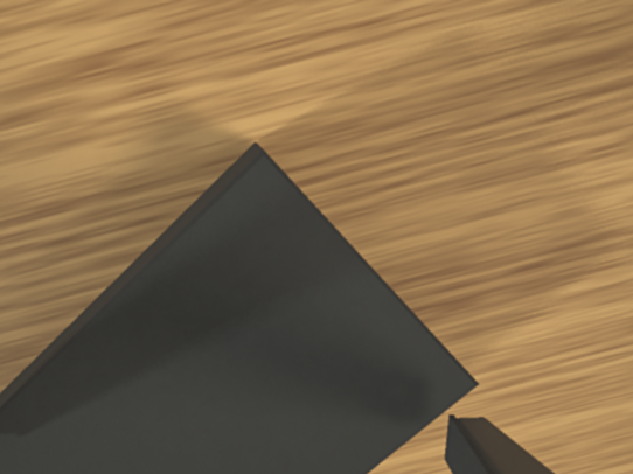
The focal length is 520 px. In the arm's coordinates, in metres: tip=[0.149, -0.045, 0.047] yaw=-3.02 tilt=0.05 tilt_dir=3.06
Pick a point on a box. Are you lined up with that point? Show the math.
Box: at (206, 394)
Going straight down, the gripper lands at: (211, 421)
Offset right in the image ≈ 0.000 m
Offset up in the image ≈ 0.006 m
Image right, in the arm's axes = (cos(yaw), sin(yaw)) = (cos(-3.02), sin(-3.02)) = (-0.993, -0.121)
Image up, in the arm's axes = (-sin(yaw), cos(yaw)) = (0.121, -0.993)
Move = offset right × image right + offset up × image up = 0.000 × (-0.993, -0.121) + 0.006 × (0.121, -0.993) = (0.001, -0.006) m
Target = tip + move = (0.149, -0.045) + (0.001, -0.006) = (0.150, -0.051) m
Distance to move = √(0.001² + (-0.006)²) = 0.006 m
Lined up (within 0.02 m)? 0.006 < 0.02, so yes
